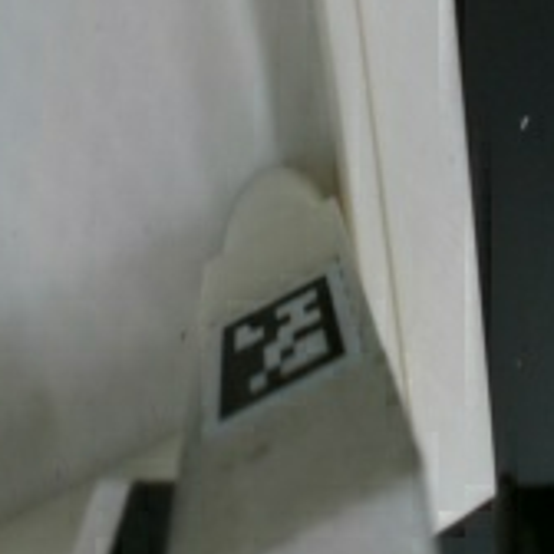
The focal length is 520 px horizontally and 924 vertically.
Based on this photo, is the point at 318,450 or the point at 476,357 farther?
the point at 476,357

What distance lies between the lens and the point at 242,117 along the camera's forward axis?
0.464 feet

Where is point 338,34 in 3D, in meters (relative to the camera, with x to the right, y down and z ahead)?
(0.013, -0.030, 0.113)

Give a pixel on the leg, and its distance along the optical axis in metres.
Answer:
(278,347), 0.087 metres

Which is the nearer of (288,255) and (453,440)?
(288,255)

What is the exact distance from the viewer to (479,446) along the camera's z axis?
0.135 meters

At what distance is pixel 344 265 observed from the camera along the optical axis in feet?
0.316

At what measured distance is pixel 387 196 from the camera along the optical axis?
12.0 cm

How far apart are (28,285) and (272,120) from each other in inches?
2.77

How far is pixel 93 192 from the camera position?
0.468ft

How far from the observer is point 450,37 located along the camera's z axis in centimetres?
11.3

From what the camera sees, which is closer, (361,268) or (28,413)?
(361,268)

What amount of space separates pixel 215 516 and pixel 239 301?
39mm

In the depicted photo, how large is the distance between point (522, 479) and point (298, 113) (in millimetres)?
105

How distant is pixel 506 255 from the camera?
15.7cm

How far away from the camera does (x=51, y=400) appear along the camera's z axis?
153 mm

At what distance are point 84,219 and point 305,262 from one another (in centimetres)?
7.0

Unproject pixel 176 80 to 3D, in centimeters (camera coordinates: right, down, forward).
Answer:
(-2.6, -2.9, 13.9)
